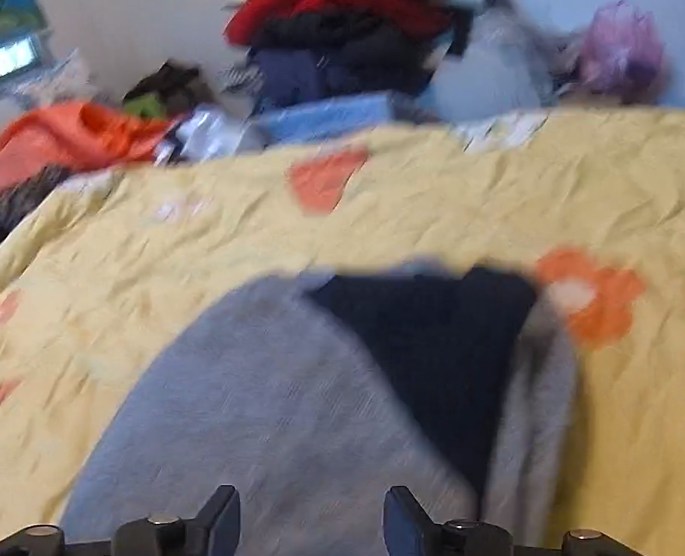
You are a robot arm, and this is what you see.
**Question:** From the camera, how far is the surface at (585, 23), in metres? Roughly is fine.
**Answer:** 1.85 metres.

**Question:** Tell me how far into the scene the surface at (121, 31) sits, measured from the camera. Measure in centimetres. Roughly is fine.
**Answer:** 260 centimetres.

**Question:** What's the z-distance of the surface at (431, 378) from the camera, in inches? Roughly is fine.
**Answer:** 9 inches.

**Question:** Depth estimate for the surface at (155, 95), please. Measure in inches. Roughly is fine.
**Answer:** 95 inches.

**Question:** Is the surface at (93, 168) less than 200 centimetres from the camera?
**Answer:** Yes.

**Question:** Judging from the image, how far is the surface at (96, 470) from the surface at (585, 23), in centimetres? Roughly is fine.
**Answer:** 223 centimetres.

